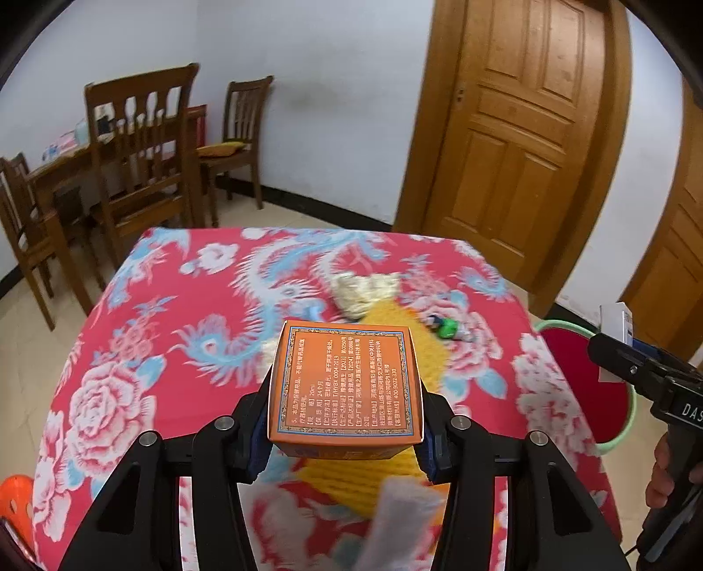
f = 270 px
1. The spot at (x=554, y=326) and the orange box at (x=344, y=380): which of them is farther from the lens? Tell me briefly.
The spot at (x=554, y=326), I'd say.
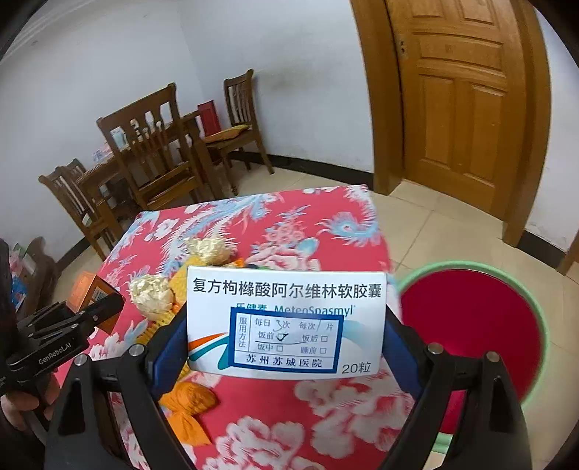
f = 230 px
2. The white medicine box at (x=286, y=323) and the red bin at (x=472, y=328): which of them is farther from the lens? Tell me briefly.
The red bin, I'd say.
